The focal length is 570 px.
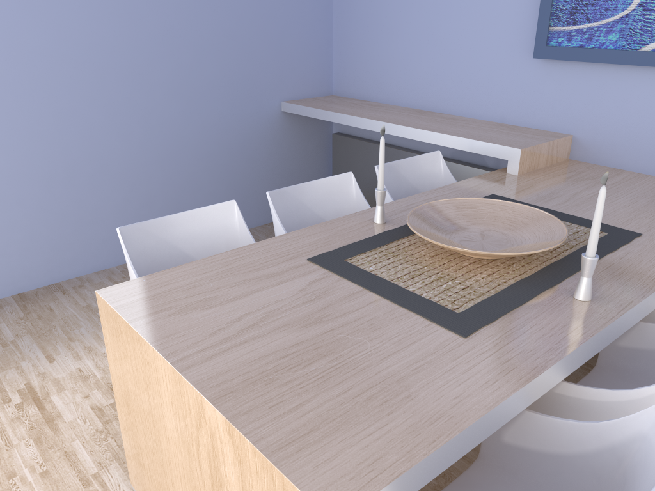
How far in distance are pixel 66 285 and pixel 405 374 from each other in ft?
8.39

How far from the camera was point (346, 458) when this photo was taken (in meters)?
0.98

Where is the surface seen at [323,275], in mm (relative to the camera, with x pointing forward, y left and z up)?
(1644, 10, -86)

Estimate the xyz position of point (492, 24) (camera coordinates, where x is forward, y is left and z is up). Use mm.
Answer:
(3000, -874, 1169)

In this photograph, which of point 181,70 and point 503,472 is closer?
point 503,472

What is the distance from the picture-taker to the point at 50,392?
90.3 inches

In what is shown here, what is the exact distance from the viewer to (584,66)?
2690mm

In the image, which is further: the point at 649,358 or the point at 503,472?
the point at 649,358

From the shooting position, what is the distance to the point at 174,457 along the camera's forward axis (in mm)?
1392

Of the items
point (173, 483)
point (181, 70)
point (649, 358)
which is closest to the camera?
point (173, 483)

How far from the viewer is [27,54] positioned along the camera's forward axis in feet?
9.11

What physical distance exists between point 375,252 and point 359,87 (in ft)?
7.75

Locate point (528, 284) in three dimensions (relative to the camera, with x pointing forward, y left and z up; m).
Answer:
(1.58, -0.56, -0.11)

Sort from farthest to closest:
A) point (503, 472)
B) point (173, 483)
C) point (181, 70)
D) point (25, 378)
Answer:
point (181, 70) > point (25, 378) > point (173, 483) > point (503, 472)

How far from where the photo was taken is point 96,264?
3.33m

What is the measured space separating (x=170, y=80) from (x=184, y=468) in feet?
8.21

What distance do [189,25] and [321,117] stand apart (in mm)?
935

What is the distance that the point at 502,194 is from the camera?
2.34m

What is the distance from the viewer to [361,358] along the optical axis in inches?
49.5

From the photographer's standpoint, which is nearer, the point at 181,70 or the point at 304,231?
the point at 304,231

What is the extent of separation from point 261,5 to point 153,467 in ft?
9.43

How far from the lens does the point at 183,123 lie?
342 centimetres

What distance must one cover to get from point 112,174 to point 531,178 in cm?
225
